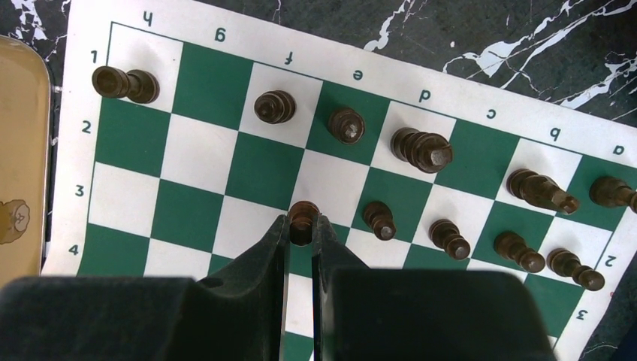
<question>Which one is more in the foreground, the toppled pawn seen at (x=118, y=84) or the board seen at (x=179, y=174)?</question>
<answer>The toppled pawn is closer.</answer>
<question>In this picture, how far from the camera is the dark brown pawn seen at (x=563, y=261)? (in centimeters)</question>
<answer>Close to 18 cm.</answer>
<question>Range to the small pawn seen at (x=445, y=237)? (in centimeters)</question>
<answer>17 cm or so.</answer>
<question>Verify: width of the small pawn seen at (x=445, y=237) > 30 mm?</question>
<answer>no</answer>
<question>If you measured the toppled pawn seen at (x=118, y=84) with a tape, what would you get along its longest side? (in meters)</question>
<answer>About 0.03 m, I think.</answer>
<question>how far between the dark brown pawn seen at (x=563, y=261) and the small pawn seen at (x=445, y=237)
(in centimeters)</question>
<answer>Just about 7 cm.</answer>
